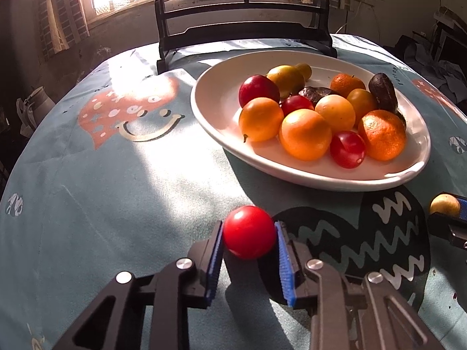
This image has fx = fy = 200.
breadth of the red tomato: 2.9 centimeters
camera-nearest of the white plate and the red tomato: the red tomato
